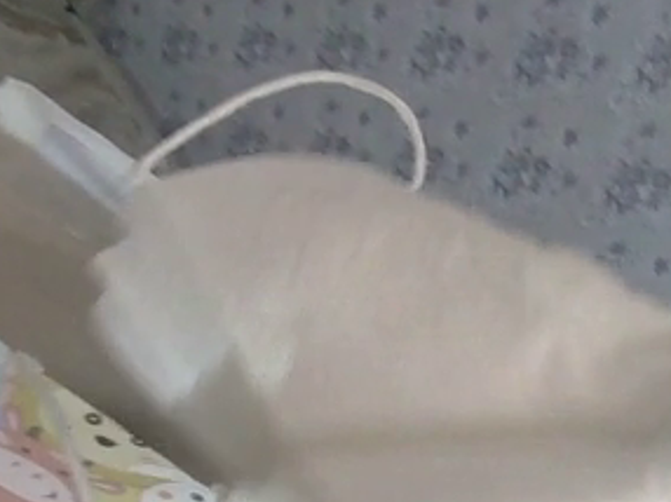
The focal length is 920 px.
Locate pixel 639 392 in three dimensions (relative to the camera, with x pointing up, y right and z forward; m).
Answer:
(-0.027, 0.057, 0.179)

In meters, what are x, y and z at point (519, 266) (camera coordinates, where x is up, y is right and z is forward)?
(-0.004, 0.036, 0.188)

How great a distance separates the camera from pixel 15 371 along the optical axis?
28.4cm

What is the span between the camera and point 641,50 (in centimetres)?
69.0

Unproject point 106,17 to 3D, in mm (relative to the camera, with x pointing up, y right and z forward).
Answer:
(231, -229, 929)

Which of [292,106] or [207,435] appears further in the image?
[292,106]

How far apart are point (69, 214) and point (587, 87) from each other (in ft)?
1.47

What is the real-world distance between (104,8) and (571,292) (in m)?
0.83

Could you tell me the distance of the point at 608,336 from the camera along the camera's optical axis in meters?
0.18

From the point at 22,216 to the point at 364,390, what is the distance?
271 mm

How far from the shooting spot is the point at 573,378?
0.18 meters

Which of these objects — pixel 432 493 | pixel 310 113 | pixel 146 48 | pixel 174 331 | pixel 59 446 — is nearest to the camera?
pixel 432 493

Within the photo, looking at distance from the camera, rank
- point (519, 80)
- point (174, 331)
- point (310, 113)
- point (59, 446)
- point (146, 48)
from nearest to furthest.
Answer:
point (174, 331) < point (59, 446) < point (519, 80) < point (310, 113) < point (146, 48)

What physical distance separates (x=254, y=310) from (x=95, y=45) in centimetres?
73.6

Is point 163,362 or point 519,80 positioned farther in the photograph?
point 519,80

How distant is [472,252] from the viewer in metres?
0.19

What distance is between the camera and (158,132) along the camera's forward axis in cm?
85.1

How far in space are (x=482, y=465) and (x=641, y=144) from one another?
58.3cm

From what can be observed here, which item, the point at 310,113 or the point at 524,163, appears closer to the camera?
the point at 524,163

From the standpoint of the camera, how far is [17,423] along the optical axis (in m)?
0.30

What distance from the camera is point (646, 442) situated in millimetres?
169

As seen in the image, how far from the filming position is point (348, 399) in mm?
170

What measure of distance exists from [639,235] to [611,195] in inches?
1.41
